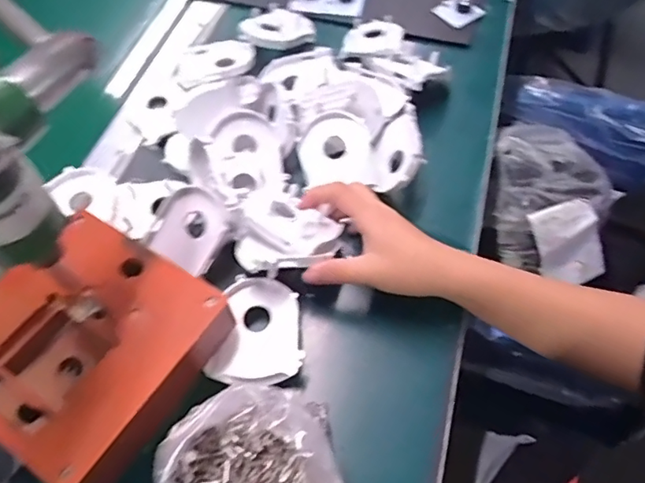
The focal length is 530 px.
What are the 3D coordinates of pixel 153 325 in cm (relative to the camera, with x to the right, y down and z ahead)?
(-11.6, 5.8, 37.5)

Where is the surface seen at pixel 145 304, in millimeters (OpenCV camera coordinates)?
(-124, 44, 380)

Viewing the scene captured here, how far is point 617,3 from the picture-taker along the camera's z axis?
1051mm

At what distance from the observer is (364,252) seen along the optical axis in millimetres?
416

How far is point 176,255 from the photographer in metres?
0.46

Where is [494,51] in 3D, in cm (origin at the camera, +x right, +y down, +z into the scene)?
(20.1, -22.1, 61.0)

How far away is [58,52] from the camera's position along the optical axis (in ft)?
0.94

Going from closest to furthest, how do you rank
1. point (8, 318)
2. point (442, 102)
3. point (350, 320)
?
point (8, 318)
point (350, 320)
point (442, 102)

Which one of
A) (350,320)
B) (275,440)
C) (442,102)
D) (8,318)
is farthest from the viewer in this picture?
(442,102)

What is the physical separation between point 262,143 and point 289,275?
0.470ft

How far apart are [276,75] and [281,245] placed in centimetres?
24.9

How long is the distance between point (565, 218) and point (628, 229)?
0.635 ft

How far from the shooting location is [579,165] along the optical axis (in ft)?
1.96

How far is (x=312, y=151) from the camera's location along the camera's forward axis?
0.50 metres

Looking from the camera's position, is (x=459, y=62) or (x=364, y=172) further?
(x=459, y=62)

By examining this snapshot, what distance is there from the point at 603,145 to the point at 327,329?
0.57 metres

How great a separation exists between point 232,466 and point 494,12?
0.59 metres

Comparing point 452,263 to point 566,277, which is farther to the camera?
point 566,277

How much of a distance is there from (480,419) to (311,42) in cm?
47.7

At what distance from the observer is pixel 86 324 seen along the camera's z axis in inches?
15.38

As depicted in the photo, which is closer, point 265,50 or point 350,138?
point 350,138

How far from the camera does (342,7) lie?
2.122 feet

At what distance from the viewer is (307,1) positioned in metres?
0.65
